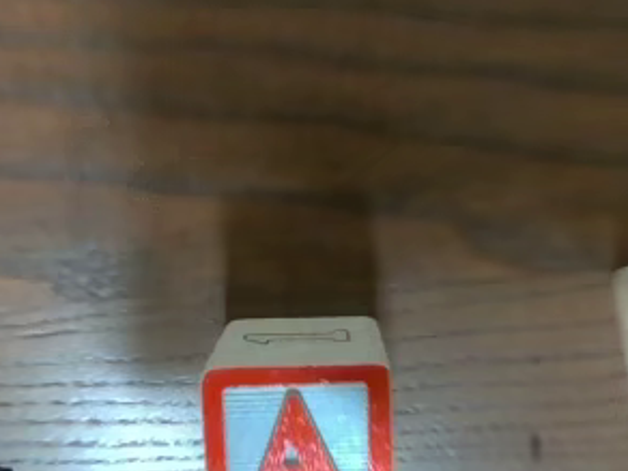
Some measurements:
Camera distance of pixel (532, 235)? (Unit: mm) Roughly is fine.
Answer:
about 135 mm
How far from the camera would you say pixel (7, 444) is? (Unit: mm) Roughly is fine.
Answer:
about 141 mm
depth from camera for pixel (596, 179)
(Unit: mm) Roughly is fine.
Answer:
about 134 mm
How far does pixel (267, 216) lie from the point of view of this shot? (Unit: mm) Roughly is fine.
Answer:
about 135 mm
What's the distance from my viewpoint to pixel (63, 424)? (Unit: mm) Roughly is fine.
Answer:
about 140 mm
If I'm looking through this camera, how far away is pixel (108, 340)? (Unit: mm) Roughly is fine.
Answer:
about 138 mm
